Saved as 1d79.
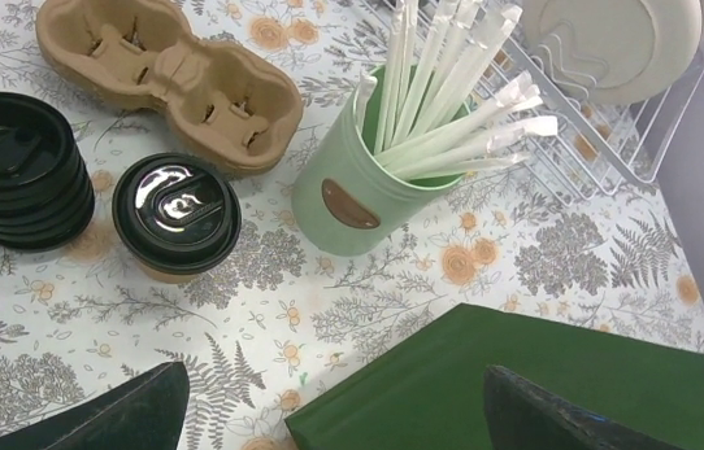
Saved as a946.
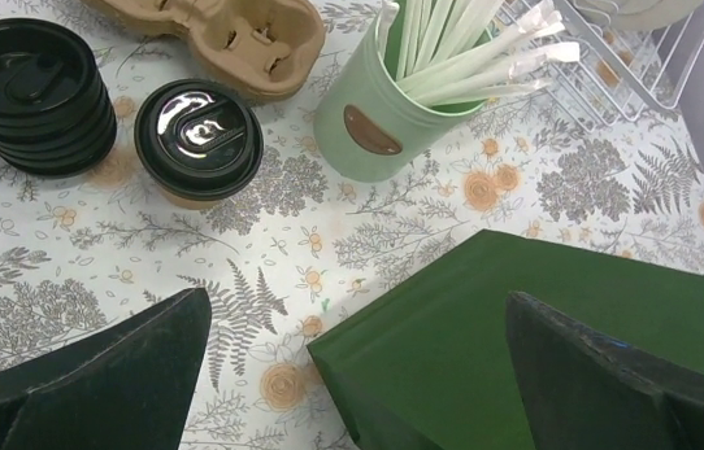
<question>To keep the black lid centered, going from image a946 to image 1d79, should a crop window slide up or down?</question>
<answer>Down</answer>
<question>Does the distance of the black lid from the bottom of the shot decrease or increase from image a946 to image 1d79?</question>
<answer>Decrease</answer>
